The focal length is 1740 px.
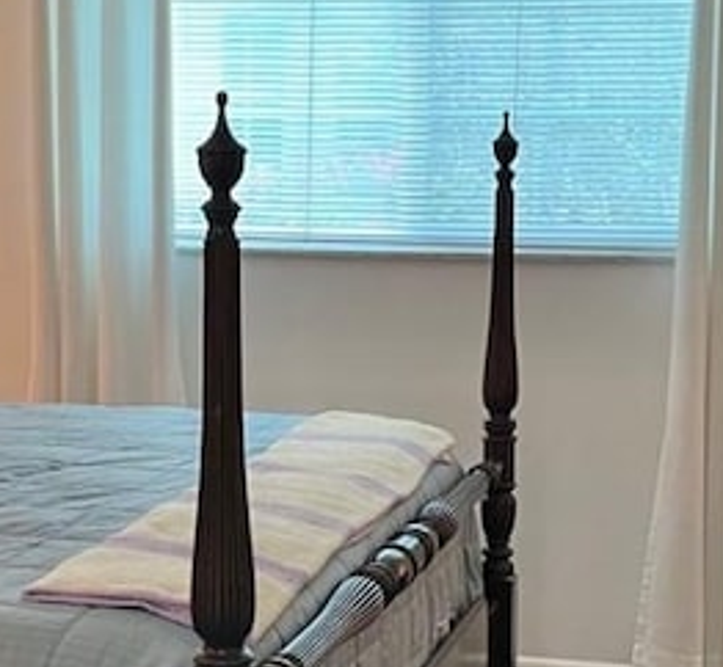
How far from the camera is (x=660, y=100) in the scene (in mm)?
4531

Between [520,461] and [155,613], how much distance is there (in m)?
2.58

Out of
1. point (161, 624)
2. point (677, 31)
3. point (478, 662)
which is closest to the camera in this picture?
point (161, 624)

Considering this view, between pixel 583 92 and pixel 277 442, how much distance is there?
1.67 metres

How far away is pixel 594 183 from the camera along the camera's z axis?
458 cm

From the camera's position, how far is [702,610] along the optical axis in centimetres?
439

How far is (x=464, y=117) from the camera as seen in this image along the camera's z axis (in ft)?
15.2

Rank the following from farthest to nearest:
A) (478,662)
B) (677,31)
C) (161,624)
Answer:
(677,31) → (478,662) → (161,624)

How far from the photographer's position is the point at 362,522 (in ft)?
9.02

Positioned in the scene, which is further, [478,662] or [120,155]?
[120,155]

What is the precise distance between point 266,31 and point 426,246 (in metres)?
0.72

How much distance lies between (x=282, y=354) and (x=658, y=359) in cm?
102

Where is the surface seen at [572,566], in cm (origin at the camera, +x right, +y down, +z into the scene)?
(57, 62, 462)

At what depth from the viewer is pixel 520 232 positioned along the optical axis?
4.64 m

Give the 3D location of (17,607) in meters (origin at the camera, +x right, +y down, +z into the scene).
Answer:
(-0.44, 0.35, 2.20)

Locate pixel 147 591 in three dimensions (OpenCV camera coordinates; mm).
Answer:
(-272, 328, 2190)

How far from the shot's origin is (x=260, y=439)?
3.44m

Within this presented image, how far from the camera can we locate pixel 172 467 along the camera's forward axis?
3.21m

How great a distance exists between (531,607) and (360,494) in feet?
6.32

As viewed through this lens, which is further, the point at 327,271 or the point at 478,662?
the point at 327,271

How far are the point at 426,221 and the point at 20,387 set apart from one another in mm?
1257

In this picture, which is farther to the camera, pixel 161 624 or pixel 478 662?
pixel 478 662

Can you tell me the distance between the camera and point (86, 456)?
3329 mm
